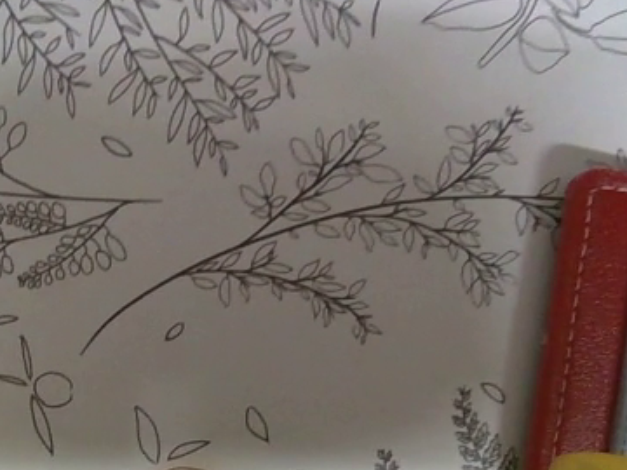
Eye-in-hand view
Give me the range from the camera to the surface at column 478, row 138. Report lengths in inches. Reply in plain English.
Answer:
Along the camera's viewing axis, the surface at column 478, row 138 is 4.9in out.
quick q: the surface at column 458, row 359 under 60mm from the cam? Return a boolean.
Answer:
False
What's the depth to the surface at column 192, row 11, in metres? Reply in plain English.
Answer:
In this image, the depth of the surface at column 192, row 11 is roughly 0.116m.
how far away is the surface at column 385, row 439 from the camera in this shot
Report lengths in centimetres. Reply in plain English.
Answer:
The surface at column 385, row 439 appears at a camera distance of 12.4cm.
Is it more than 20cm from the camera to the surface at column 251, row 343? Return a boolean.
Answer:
False
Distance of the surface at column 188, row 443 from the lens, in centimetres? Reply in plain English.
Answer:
The camera is separated from the surface at column 188, row 443 by 11.9cm.
